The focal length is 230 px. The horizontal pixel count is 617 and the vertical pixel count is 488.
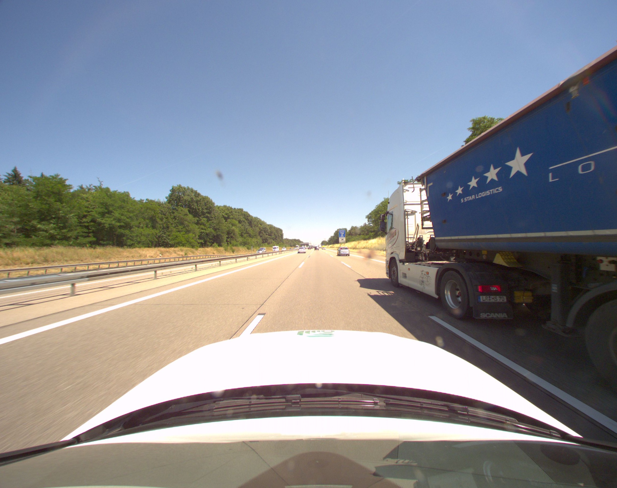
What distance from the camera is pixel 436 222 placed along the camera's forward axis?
22.5ft

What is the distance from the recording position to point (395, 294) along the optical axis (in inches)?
282

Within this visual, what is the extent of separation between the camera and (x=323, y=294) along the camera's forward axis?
7.36 metres

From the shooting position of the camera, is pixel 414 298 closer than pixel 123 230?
Yes

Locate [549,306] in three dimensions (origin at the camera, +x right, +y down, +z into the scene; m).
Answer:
(3.30, 0.87, 3.21)

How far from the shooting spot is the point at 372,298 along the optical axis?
6665mm

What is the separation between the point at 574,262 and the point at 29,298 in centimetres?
1375

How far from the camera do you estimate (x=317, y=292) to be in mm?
7702

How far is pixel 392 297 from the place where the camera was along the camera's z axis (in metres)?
6.73

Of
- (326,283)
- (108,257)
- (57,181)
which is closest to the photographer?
(326,283)

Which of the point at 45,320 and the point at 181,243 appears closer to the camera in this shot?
the point at 45,320

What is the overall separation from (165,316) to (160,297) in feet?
7.70

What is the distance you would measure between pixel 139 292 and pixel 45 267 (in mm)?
23993

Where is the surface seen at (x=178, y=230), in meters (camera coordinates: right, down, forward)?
(-37.21, -3.32, 63.93)

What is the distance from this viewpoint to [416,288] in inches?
261

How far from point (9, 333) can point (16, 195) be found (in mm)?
52767

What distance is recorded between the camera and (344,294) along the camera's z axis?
7.36m

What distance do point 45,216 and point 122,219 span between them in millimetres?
10321

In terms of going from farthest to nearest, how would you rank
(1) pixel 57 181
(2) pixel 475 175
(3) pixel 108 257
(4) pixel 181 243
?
1. (4) pixel 181 243
2. (1) pixel 57 181
3. (3) pixel 108 257
4. (2) pixel 475 175

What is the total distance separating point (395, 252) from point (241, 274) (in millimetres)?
8638

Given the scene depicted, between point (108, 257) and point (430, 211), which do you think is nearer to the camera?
point (430, 211)

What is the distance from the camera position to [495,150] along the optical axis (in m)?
3.67

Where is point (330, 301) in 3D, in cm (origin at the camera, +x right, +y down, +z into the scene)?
(49, 162, 641)
